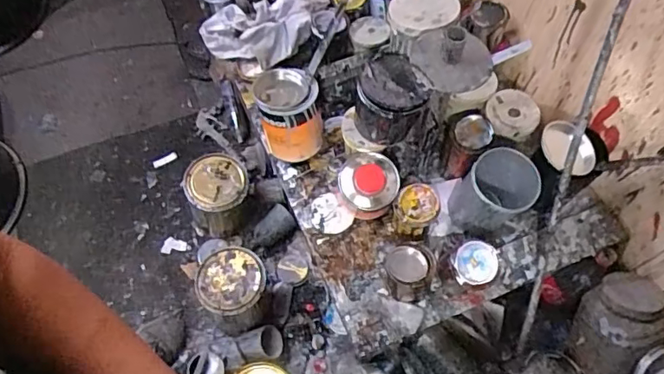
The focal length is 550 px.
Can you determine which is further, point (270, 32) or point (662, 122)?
point (270, 32)

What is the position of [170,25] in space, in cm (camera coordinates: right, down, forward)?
(-59.6, -59.4, 199.9)

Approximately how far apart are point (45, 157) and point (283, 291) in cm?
86.5

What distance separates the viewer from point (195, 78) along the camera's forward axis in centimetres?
187.2

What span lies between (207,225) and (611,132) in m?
1.057

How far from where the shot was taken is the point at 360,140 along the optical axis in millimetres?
939

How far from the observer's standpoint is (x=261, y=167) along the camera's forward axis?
1.687 metres

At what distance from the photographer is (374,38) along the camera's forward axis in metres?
1.095

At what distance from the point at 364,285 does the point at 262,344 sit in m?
0.519

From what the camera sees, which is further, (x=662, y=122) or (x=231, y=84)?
(x=231, y=84)

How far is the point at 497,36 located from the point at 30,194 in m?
1.386

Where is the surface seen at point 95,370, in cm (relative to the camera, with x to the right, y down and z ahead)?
(-18.6, 14.4, 43.1)

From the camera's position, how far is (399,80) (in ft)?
2.948

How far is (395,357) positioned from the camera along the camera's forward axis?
4.155ft

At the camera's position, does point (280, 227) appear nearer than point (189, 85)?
Yes

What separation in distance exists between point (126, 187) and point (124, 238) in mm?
168

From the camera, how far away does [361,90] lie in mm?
873

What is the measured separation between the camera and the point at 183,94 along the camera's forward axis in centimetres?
188.4

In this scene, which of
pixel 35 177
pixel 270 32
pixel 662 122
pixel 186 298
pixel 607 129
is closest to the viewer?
pixel 662 122

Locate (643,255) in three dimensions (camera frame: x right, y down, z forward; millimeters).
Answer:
(532, 117, 950)

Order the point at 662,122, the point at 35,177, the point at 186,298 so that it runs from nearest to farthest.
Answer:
the point at 662,122 < the point at 186,298 < the point at 35,177

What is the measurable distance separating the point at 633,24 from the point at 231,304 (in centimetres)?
94.8

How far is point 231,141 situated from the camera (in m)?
1.731
